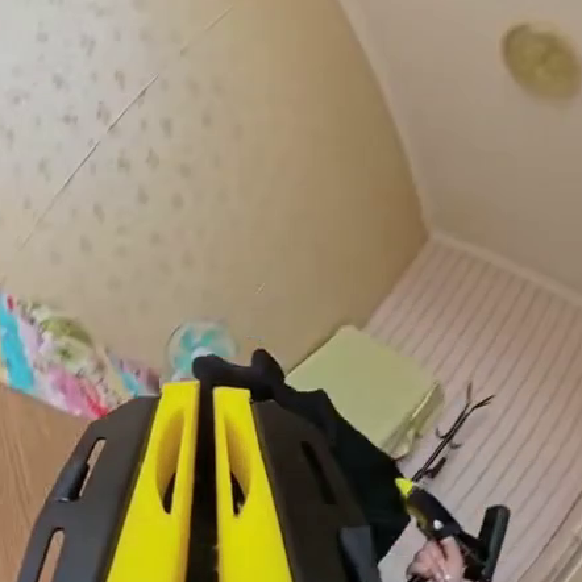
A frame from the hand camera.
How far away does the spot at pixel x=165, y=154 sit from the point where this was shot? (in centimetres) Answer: 188.9
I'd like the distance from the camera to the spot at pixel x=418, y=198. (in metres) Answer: 3.569
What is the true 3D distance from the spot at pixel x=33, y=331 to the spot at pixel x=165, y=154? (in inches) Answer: 44.8
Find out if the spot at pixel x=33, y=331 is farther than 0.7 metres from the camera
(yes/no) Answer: yes
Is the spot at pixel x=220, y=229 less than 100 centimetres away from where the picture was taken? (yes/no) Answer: no
